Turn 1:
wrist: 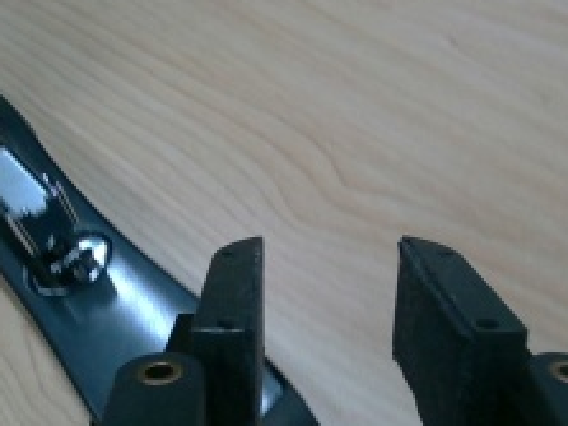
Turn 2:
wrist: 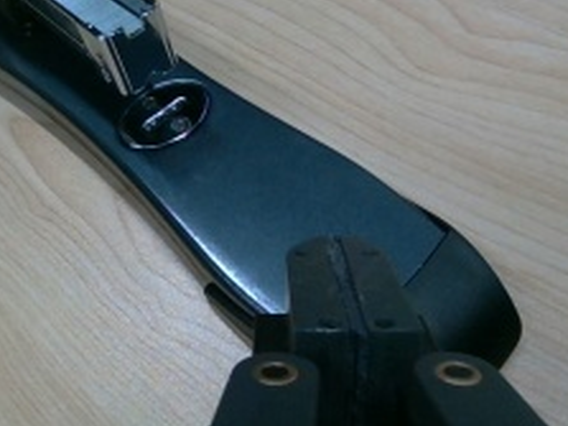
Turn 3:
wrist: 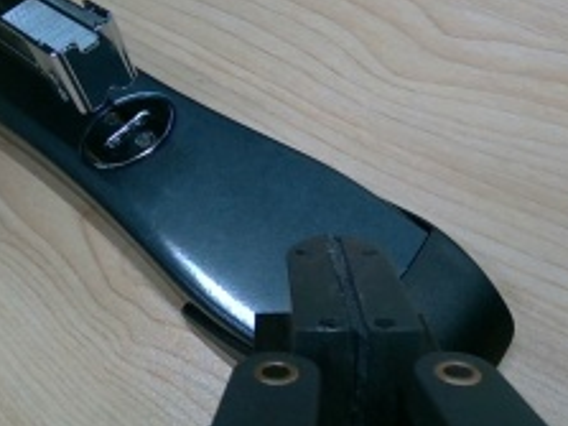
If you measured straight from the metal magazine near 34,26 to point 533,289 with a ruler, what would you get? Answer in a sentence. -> That's roughly 136 mm.
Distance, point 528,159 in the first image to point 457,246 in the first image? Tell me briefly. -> roughly 55 mm
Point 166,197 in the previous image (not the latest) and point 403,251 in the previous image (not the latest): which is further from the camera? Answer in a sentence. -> Point 166,197 in the previous image (not the latest) is the more distant one.
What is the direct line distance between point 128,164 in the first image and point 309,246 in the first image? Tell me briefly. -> 87 mm
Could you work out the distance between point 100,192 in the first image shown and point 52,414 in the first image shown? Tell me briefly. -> ~91 mm
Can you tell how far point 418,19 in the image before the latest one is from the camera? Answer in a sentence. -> That's 195 mm.
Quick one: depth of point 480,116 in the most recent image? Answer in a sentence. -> It's about 161 mm away.
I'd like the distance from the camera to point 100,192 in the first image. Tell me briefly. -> About 224 mm from the camera.
